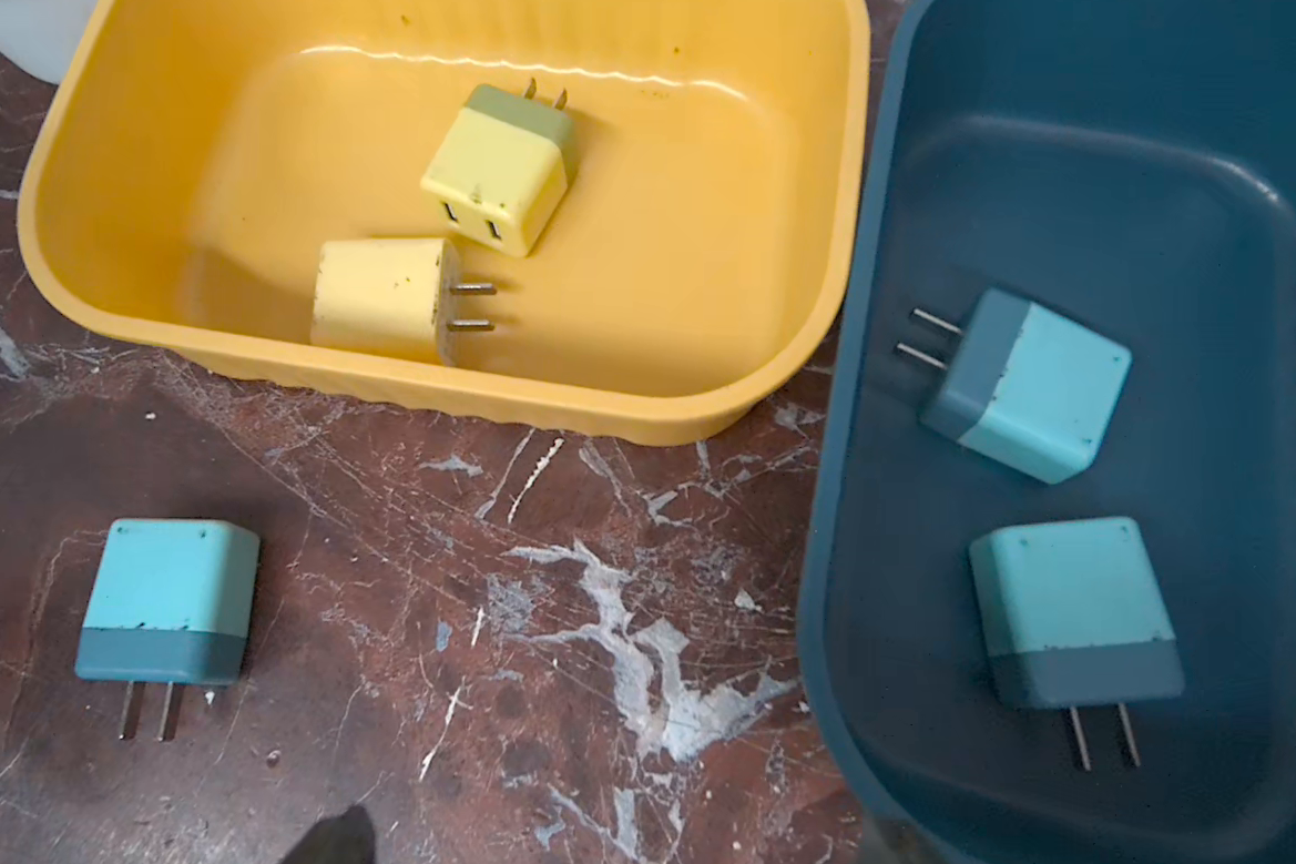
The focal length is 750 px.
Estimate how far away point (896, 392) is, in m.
0.249
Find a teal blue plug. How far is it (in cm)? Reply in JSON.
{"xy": [170, 606], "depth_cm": 22.5}
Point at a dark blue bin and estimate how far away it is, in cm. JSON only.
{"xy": [1226, 153], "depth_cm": 25.8}
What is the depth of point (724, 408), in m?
0.188
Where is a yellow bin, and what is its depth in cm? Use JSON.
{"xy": [310, 10], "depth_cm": 29.3}
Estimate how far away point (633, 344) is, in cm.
26.2
